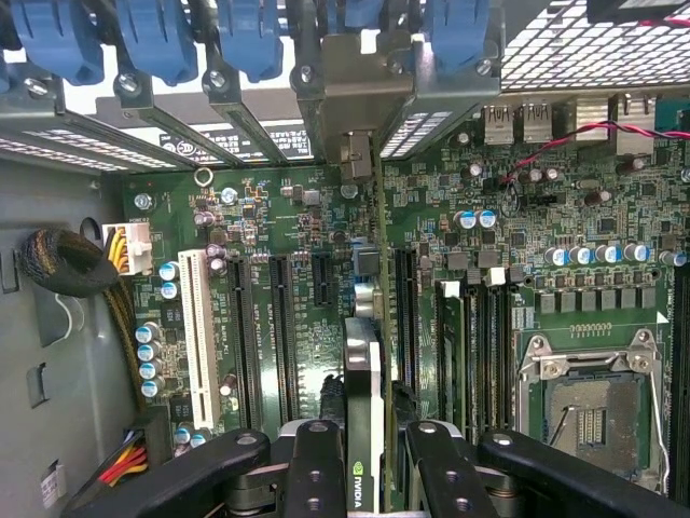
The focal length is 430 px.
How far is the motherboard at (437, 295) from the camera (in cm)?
21.9
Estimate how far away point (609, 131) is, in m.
0.182
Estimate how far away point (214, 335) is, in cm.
21.1
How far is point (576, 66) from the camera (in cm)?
14.4
